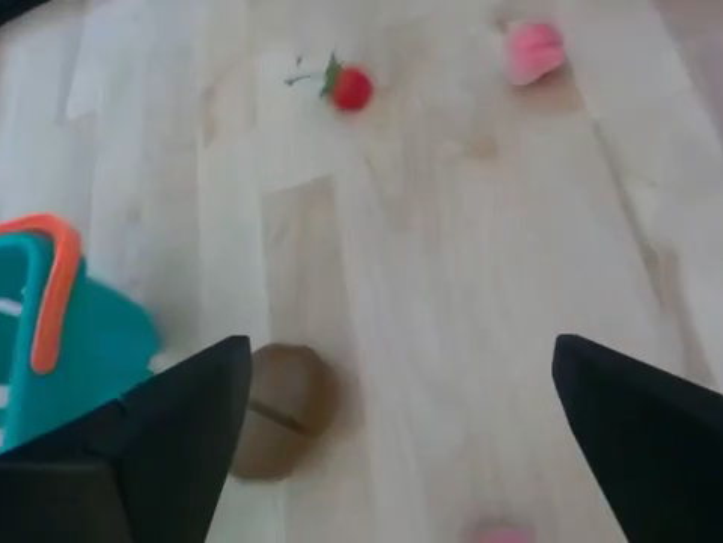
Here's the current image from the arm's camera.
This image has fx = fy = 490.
does the spot at pixel (x=2, y=82) sit further than 100 centimetres away from the lens
Answer yes or no.
No.
Estimate how far the spot at pixel (x=89, y=350) lies from the spot at pixel (x=351, y=451) in the physical scene. Measure in cm.
Approximately 13.2 centimetres.
What depth does the camera see the spot at pixel (x=390, y=133) at? Measure in cm.
Approximately 28.1 centimetres.
Tell me which of the spot at pixel (x=195, y=49) and the spot at pixel (x=439, y=297) is more distant from the lens.
The spot at pixel (x=195, y=49).
delta depth the spot at pixel (x=314, y=33) vs the spot at pixel (x=89, y=350)? Measure in cm.
Approximately 10.1 centimetres.
